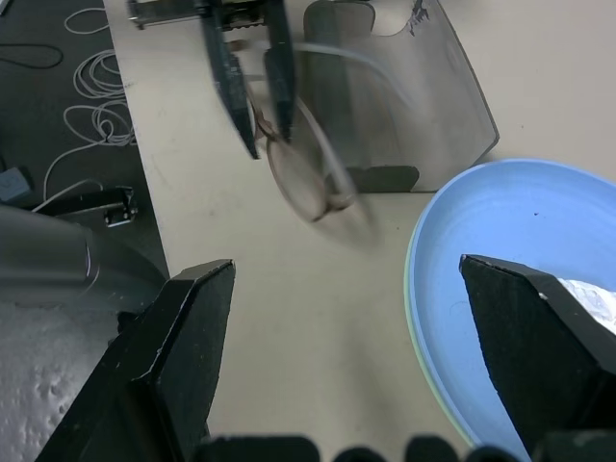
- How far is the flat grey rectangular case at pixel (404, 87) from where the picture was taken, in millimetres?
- 277 mm
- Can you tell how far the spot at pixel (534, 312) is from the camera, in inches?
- 2.9 in
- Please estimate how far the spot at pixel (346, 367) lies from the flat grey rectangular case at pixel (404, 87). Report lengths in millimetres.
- 202 mm
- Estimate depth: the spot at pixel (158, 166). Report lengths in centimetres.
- 22.7 cm
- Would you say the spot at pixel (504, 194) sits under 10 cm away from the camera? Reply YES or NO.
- NO
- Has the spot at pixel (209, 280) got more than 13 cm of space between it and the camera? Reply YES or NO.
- NO
